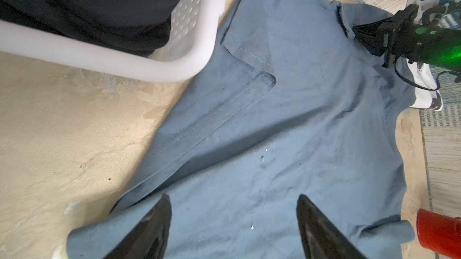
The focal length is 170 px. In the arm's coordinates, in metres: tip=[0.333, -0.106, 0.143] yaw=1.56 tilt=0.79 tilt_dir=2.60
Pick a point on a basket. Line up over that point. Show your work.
Basket: at (158, 71)
Where the gripper would land: (184, 170)
Gap right in the image ≈ -0.042 m
Gap up in the image ≈ 0.074 m
Image right, in the arm's axes = (cos(yaw), sin(yaw)) = (cos(1.56), sin(1.56)) = (0.011, 1.000)
Image up, in the arm's axes = (-sin(yaw), cos(yaw)) = (-1.000, 0.011)
Move = gap right · image right + gap up · image up = -0.042 · (0.011, 1.000) + 0.074 · (-1.000, 0.011) = (-0.074, -0.041) m
Target = tip + move = (0.333, -0.106) + (-0.074, -0.041) = (0.259, -0.147) m
Distance to move = √((-0.074)² + (-0.041)²) = 0.085 m
Already lined up (within 0.02 m)? 0.085 ≥ 0.02, so no
